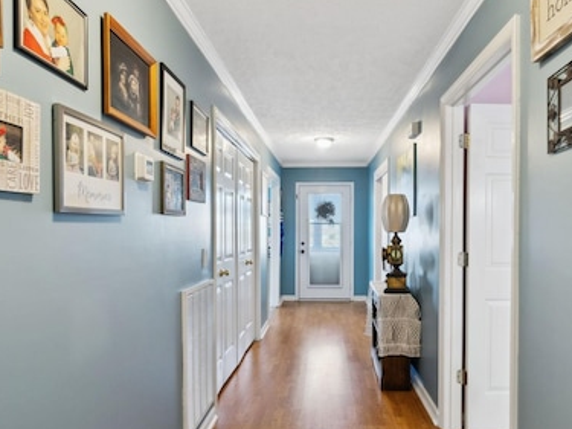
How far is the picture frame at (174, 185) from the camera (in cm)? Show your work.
Edges: (172, 164), (173, 215)
Real size: about 24.1 cm
Apparent size = sqrt((173 - 172)^2 + (215 - 164)^2) = 51 px
Focal length: about 420 px
Distance from the camera = focal length * real size / apparent size = 420 * 24.1 / 51 = 198.5 cm
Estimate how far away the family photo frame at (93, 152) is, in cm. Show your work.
Edges: (76, 110), (78, 214)
Real size: about 30.7 cm
Apparent size = sqrt((78 - 76)^2 + (214 - 110)^2) = 104 px
Distance from the camera = focal length * real size / apparent size = 420 * 30.7 / 104 = 124.0 cm
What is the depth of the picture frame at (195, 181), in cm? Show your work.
Edges: (196, 155), (196, 202)
Real size: about 26.1 cm
Apparent size = 202 - 155 = 47 px
Distance from the camera = focal length * real size / apparent size = 420 * 26.1 / 47 = 233.2 cm
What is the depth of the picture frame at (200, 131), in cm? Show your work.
Edges: (198, 104), (198, 153)
Real size: about 27.7 cm
Apparent size = 153 - 104 = 49 px
Distance from the camera = focal length * real size / apparent size = 420 * 27.7 / 49 = 237.4 cm
